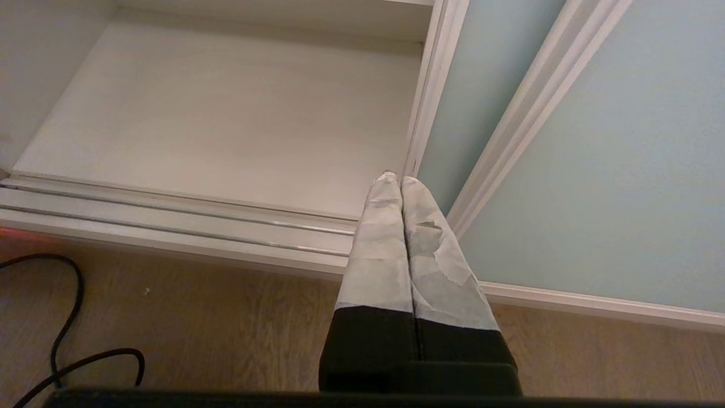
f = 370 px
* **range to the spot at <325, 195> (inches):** 28.9
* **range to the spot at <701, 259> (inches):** 18.4
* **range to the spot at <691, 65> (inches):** 8.6
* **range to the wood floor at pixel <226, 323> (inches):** 27.5
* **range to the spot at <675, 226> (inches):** 15.7
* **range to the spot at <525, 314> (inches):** 29.0
